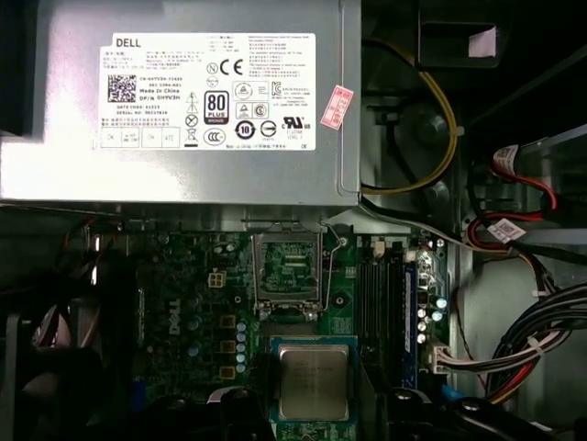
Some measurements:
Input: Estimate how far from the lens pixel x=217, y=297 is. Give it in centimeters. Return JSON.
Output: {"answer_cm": 26.8}
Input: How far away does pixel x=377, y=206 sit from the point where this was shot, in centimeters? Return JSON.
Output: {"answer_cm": 26.6}
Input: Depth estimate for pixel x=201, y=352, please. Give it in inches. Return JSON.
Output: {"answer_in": 10.5}
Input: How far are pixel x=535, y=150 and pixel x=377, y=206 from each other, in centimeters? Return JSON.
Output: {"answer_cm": 10.3}
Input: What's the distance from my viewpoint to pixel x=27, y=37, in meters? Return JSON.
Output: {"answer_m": 0.129}
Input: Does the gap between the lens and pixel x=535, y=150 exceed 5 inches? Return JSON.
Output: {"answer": true}
